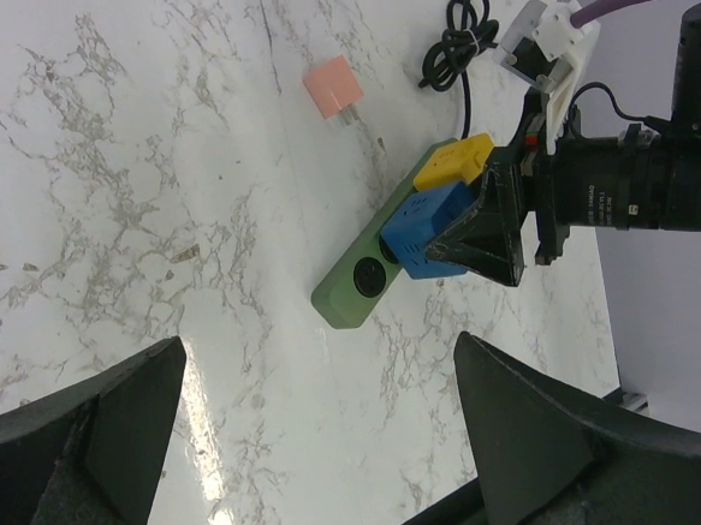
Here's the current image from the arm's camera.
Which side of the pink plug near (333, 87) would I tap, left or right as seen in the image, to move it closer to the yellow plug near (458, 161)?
left
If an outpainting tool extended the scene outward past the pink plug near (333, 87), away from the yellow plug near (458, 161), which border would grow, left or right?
left
